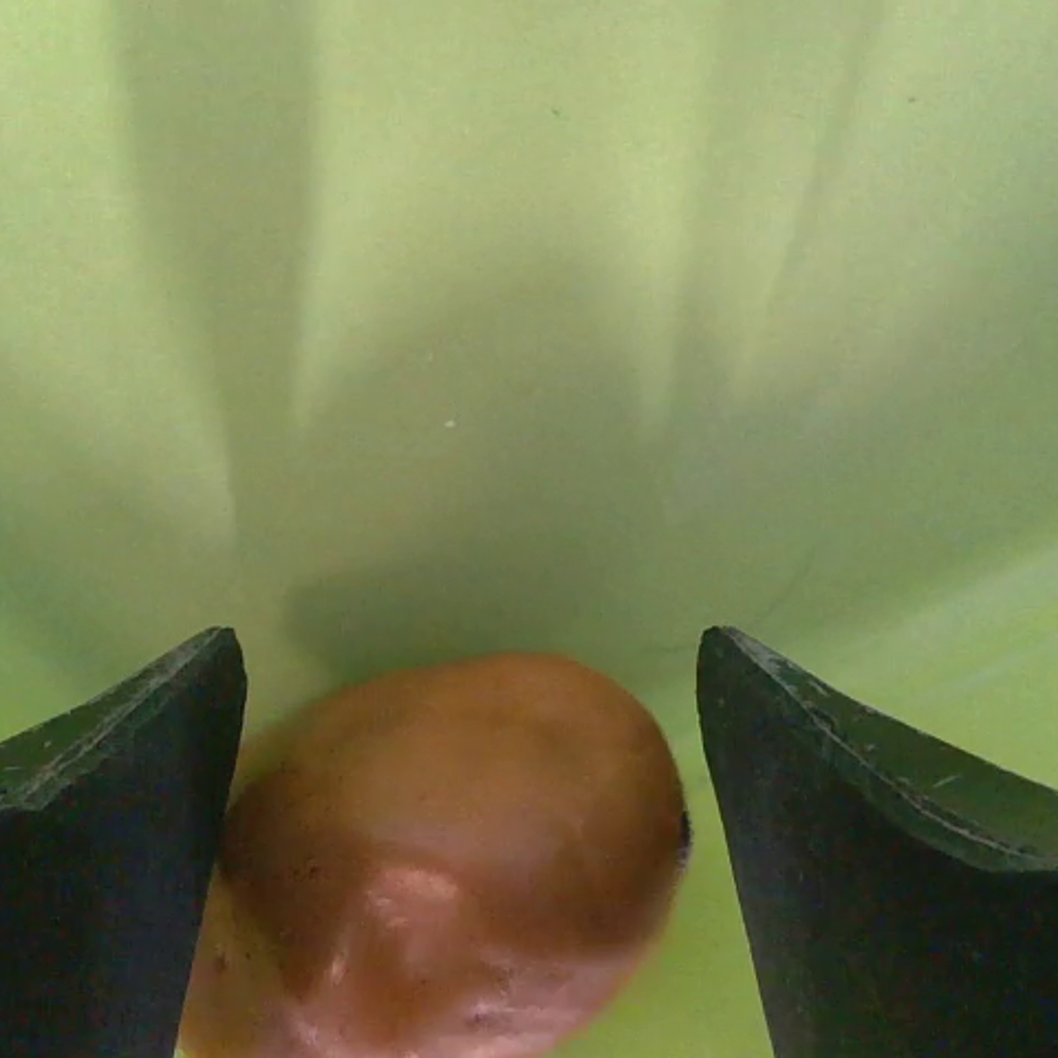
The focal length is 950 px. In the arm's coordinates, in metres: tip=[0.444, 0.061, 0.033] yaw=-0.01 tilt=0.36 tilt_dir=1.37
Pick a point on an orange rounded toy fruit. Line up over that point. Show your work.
Orange rounded toy fruit: at (448, 871)
Spot straight below the gripper: (469, 642)
Gap right in the image ≈ -0.005 m
Gap up in the image ≈ -0.009 m
Image right, in the arm's axes = (cos(yaw), sin(yaw)) = (cos(-0.01), sin(-0.01)) = (1.000, -0.010)
Image up, in the arm's axes = (-sin(yaw), cos(yaw)) = (0.010, 1.000)
Move = gap right · image right + gap up · image up = -0.005 · (1.000, -0.010) + (-0.009) · (0.010, 1.000) = (-0.005, -0.009) m
Goal = tip + move = (0.444, 0.061) + (-0.005, -0.009) = (0.439, 0.052) m
Distance to move = √((-0.005)² + (-0.009)²) = 0.010 m
Lined up already (within 0.02 m)? 0.010 < 0.02, so yes
